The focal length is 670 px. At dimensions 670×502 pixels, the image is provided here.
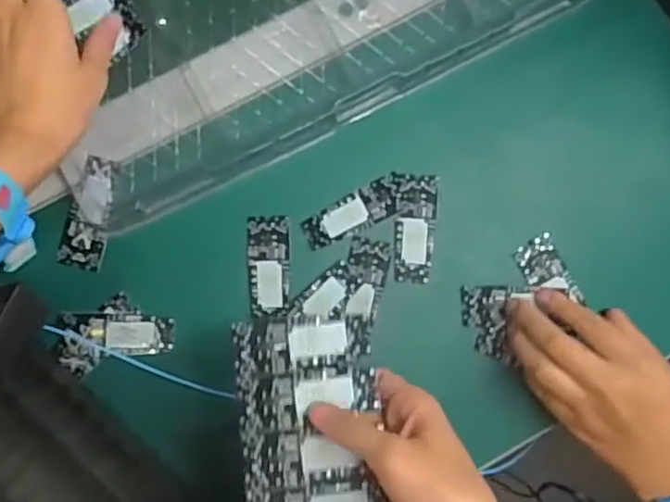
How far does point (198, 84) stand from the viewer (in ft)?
1.487

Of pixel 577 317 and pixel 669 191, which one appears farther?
pixel 669 191

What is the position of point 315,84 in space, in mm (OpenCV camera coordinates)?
(-13, -114, 463)

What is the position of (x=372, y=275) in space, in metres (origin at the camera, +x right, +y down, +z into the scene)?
(0.026, 0.017, 0.463)

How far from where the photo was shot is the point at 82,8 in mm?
444

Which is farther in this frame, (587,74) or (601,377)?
(587,74)

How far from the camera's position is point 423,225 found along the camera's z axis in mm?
467

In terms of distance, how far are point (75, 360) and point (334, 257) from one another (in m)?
0.185

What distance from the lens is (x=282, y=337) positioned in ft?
1.185

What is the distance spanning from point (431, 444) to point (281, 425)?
0.079 m

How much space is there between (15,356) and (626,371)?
38.7 centimetres

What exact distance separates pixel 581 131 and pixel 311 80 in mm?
200

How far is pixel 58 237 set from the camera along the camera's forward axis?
0.444 m

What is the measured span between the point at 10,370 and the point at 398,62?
0.331 metres

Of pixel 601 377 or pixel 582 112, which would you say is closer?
pixel 601 377

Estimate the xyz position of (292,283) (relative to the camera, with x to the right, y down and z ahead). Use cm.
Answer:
(-2.9, 2.2, 45.5)

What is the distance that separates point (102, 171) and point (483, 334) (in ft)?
0.928

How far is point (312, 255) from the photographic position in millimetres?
459

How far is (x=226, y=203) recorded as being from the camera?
457 mm

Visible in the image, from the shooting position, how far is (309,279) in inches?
17.99

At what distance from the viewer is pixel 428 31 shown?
1.554 ft
